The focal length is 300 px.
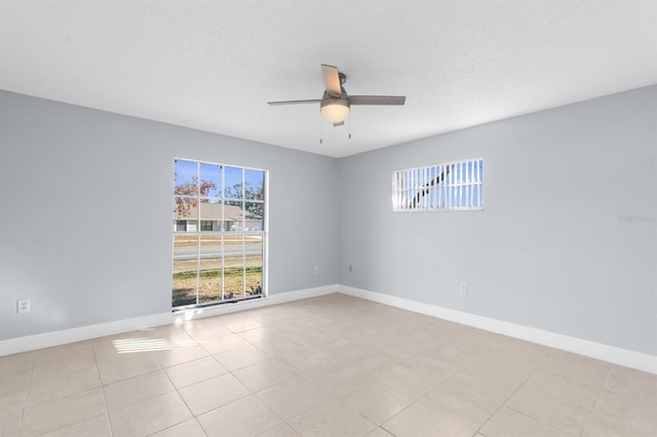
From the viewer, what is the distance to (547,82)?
9.13 ft

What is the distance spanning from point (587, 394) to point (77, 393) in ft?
13.4

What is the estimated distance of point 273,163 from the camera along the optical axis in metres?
5.14

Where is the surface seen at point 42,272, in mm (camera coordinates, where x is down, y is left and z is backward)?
(582, 3087, -3225)

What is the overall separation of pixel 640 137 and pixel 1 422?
573 centimetres

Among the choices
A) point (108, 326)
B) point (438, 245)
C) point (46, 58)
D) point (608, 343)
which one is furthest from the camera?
point (438, 245)

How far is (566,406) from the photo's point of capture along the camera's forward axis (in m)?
2.24

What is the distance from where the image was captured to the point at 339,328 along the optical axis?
3.88 meters

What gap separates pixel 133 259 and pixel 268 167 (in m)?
2.38

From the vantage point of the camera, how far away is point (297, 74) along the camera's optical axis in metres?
2.67

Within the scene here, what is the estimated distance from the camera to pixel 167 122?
13.2 ft

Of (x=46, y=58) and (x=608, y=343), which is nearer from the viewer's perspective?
(x=46, y=58)

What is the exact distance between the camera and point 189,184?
4.58 metres

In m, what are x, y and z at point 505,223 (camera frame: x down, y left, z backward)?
(0.06, -2.24, -3.78)

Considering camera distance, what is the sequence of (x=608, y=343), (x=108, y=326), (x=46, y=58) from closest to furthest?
(x=46, y=58) < (x=608, y=343) < (x=108, y=326)

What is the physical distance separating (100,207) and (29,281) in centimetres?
100

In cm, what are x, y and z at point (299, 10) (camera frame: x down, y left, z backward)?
(-131, 18, -188)

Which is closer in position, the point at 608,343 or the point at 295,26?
the point at 295,26

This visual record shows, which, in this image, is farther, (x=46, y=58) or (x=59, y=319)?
(x=59, y=319)

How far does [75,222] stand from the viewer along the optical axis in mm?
3416

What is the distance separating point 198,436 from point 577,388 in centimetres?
297

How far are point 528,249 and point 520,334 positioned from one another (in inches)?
40.5

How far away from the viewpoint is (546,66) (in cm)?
250
